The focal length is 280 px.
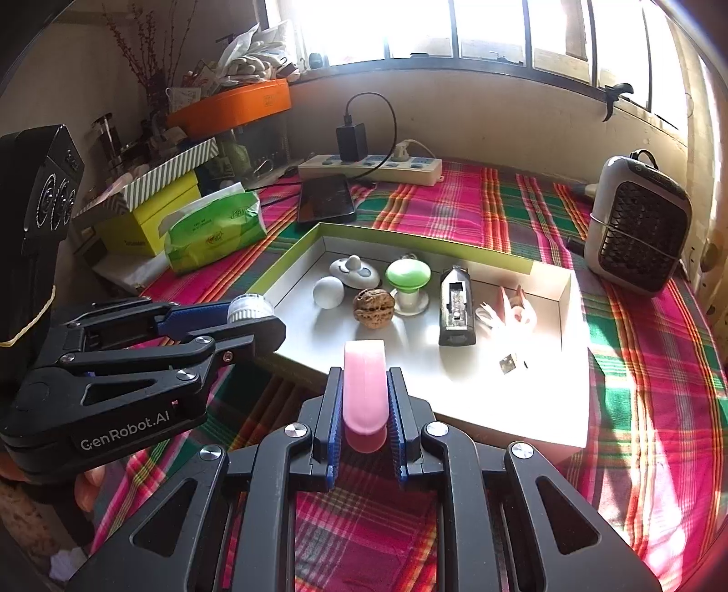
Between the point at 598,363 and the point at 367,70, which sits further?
the point at 367,70

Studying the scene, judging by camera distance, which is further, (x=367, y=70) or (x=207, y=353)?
(x=367, y=70)

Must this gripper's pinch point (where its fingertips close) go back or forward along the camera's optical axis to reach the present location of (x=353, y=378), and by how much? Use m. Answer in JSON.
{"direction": "back", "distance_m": 0.020}

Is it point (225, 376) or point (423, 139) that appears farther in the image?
point (423, 139)

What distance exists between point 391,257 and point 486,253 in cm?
8.8

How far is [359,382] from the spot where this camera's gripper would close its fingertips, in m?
0.022

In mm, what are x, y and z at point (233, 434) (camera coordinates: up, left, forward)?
(-88, 87, 162)

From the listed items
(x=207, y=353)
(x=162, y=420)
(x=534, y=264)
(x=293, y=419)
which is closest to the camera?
(x=162, y=420)

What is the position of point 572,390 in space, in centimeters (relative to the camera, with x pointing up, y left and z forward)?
(-5.3, -13.0, 13.1)

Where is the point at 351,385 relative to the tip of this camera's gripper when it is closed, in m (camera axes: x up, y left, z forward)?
(0.005, 0.005, -0.022)

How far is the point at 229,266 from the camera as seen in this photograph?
0.994 ft

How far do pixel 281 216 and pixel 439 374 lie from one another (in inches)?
12.25

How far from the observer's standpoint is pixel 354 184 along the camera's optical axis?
42.4cm

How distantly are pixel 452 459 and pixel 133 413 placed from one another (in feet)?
0.302

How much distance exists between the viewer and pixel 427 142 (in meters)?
0.492

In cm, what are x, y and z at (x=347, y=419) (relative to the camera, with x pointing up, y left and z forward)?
(-4.2, 0.5, 9.8)

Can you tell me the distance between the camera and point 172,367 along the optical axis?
8.5 cm

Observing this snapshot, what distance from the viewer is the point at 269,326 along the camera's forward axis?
0.134 meters

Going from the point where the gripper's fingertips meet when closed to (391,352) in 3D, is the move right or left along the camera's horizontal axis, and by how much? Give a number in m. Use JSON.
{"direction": "right", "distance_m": 0.020}

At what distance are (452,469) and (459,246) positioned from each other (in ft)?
0.631

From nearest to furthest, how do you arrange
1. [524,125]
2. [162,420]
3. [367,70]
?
[162,420], [524,125], [367,70]

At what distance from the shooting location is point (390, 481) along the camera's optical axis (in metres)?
0.135

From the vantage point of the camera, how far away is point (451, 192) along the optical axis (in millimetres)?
376

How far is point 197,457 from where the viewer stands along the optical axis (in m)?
0.062

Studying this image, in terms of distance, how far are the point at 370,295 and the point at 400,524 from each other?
15.0cm

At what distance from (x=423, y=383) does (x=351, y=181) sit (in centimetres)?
36.9

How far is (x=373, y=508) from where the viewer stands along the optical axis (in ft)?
0.407
